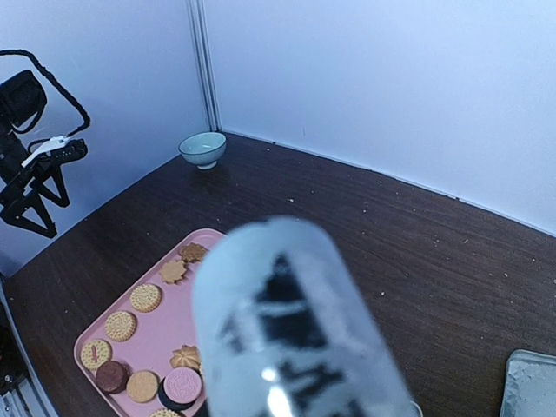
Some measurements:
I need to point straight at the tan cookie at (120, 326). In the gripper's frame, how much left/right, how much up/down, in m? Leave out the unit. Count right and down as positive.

-0.225, 0.200

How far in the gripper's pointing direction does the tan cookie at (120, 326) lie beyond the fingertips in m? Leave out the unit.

0.183

